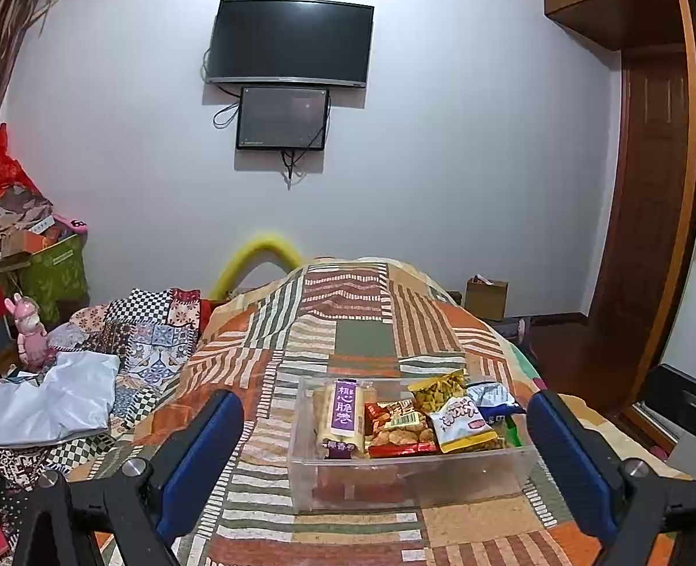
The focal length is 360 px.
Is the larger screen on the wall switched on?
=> No, it's dark.
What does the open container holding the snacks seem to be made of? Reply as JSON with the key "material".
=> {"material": "clear plastic"}
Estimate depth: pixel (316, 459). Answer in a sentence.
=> Measured from the camera, pixel (316, 459) is 11.2 inches away.
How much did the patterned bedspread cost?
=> The photo can't show what the bedspread cost.
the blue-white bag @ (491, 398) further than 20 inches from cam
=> no
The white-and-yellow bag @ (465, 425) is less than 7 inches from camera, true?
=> no
